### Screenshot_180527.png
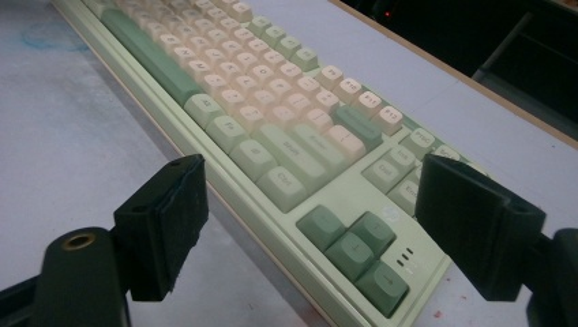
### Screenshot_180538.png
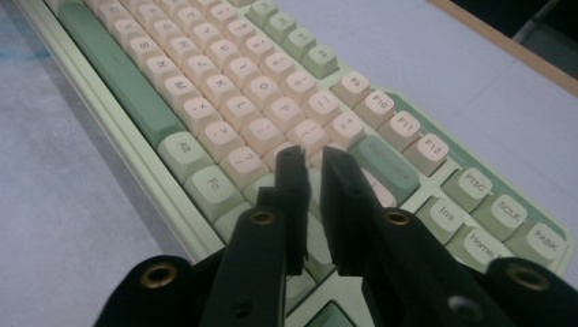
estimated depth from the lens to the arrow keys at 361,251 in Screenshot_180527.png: 13.6cm
